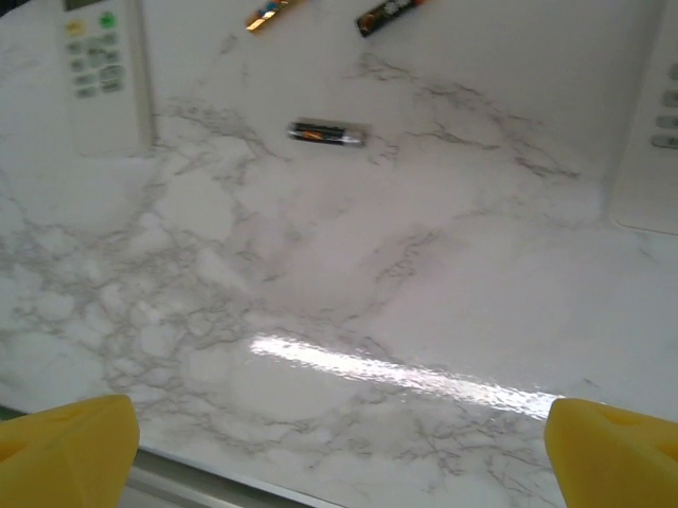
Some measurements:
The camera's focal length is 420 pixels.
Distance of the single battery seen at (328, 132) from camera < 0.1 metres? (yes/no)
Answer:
no
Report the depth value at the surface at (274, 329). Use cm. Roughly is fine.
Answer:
roughly 26 centimetres
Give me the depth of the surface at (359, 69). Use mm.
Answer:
roughly 222 millimetres
